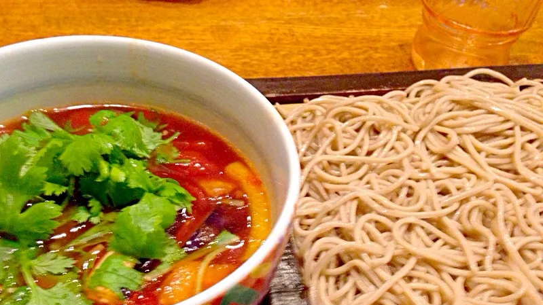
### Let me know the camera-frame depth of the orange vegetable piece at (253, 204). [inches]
13

